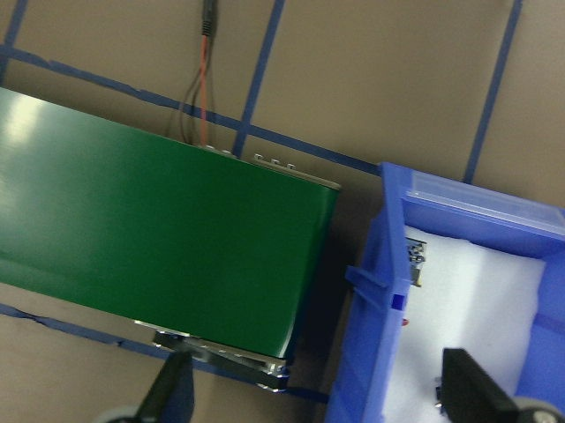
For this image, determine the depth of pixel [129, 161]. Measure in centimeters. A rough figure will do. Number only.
33
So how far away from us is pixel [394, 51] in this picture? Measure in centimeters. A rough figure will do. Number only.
42
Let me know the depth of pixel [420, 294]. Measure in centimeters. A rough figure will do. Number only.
39
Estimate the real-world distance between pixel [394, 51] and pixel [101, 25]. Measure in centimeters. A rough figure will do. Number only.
29
